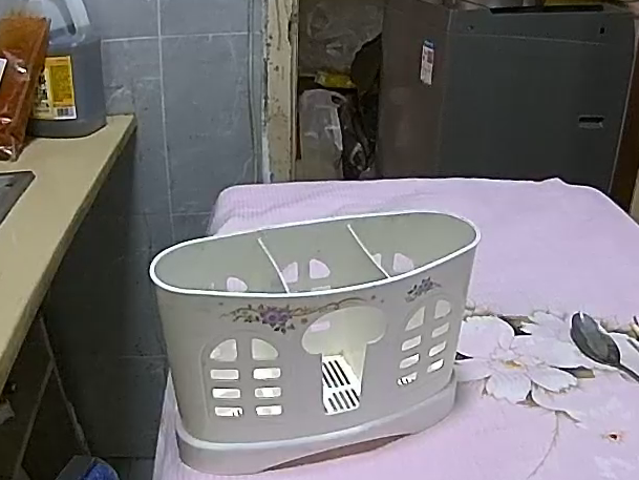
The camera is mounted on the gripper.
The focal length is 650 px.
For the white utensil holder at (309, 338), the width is 17 cm.
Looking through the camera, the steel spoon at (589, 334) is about 50 cm away.
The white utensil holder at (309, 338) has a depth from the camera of 34 cm.
